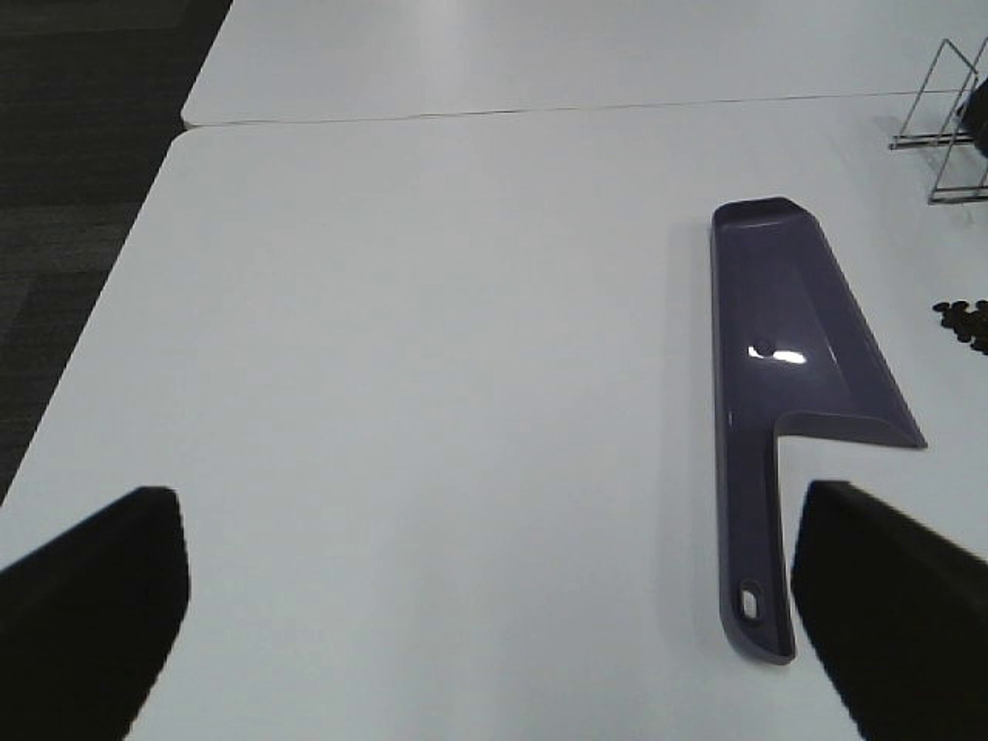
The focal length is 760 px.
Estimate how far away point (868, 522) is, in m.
0.102
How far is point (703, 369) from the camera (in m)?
0.465
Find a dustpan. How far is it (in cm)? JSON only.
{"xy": [788, 331], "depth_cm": 47.5}
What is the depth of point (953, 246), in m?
0.528
